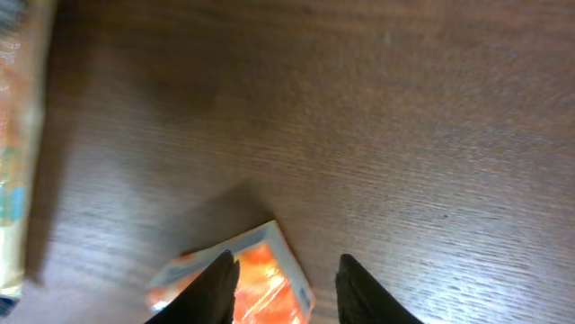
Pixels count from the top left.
How far does the camera sit from the packet at (274, 295)?
The estimated depth of the packet at (274, 295) from the camera is 13.8 centimetres.
In the wrist camera's image, what's the vertical gap between the packet at (274, 295) and the gripper's pointing direction?
To line the gripper up with the packet at (274, 295) in its own frame, it must move 4.4 centimetres down.
